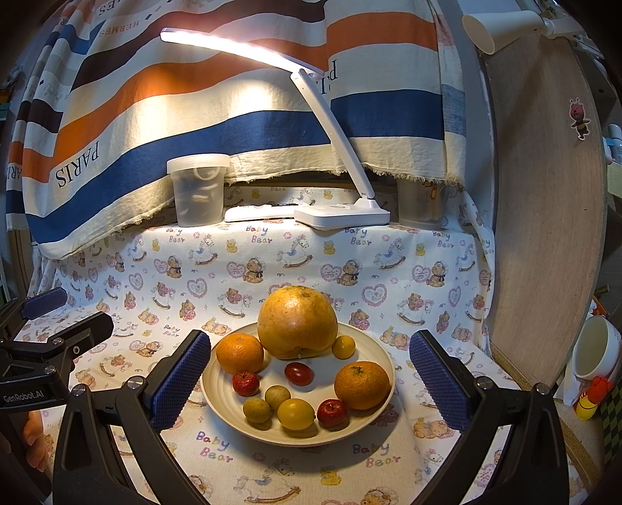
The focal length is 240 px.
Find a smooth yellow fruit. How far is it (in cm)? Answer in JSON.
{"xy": [294, 413], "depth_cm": 15.5}
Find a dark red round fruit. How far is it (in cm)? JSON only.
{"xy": [299, 374], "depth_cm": 21.3}
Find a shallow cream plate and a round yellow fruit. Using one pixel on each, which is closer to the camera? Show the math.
Shallow cream plate: at (221, 397), depth ≈ 18.8 cm
Round yellow fruit: at (296, 321), depth ≈ 21.6 cm
Compare the depths: 18.8 < 21.6
Closer: shallow cream plate
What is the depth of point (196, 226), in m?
0.32
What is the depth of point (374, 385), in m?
0.18
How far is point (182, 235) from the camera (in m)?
0.31
